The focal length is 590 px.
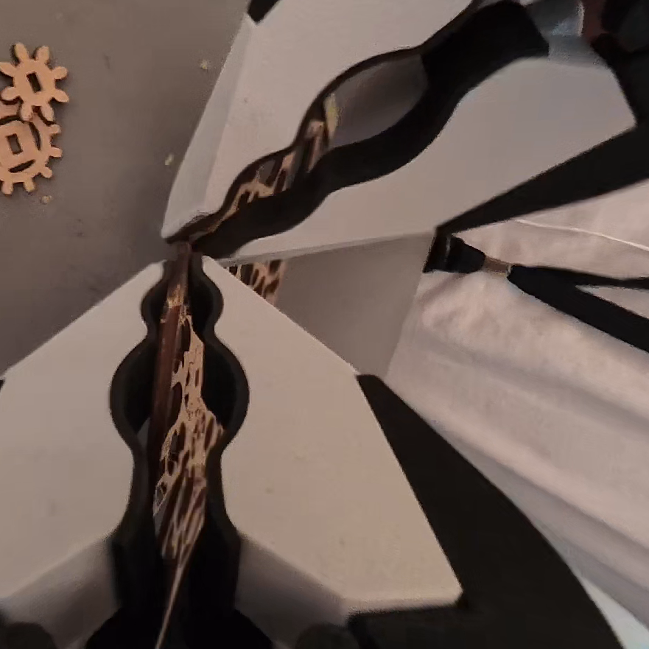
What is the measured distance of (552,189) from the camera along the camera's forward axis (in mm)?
135

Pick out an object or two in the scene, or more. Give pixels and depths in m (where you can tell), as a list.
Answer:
- small double gear [14,132]: 0.155 m
- thin laser-cut wooden sheet [183,442]

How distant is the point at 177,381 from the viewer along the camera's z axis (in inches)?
6.65

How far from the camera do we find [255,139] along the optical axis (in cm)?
12.7

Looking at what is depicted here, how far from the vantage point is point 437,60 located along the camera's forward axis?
0.458 ft

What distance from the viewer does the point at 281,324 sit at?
0.357ft

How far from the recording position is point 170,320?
0.386 ft
